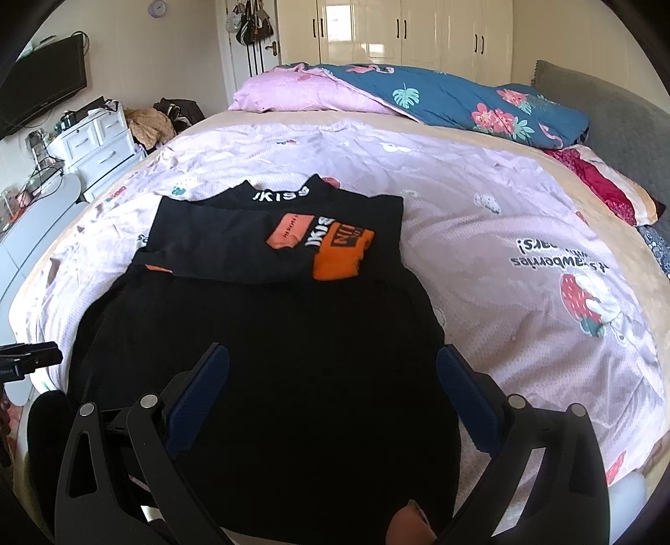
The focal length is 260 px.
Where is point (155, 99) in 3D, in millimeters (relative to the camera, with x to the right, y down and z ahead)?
(-1618, -1607, 1500)

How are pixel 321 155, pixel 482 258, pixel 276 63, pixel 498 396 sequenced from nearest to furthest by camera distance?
pixel 498 396 → pixel 482 258 → pixel 321 155 → pixel 276 63

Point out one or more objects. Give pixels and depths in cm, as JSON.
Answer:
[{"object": "blue floral quilt", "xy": [461, 100], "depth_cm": 74.1}]

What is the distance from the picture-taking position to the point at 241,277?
0.27 metres

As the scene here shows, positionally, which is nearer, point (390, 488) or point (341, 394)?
point (390, 488)

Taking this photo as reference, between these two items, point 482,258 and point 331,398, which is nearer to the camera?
point 331,398

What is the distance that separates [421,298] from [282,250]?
0.16 meters

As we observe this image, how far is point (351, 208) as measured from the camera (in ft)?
1.17

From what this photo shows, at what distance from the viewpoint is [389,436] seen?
15.0 centimetres

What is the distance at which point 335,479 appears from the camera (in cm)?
13.4

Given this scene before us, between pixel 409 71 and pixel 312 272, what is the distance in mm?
1089

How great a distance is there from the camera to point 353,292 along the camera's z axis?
244mm

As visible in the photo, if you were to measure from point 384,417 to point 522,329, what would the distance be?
0.17 m

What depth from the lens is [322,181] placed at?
401 mm

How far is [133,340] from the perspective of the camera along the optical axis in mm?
209

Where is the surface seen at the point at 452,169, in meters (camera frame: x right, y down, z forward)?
(0.252, -0.224, 0.469)

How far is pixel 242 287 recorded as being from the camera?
260mm

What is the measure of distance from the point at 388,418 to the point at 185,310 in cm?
22.2
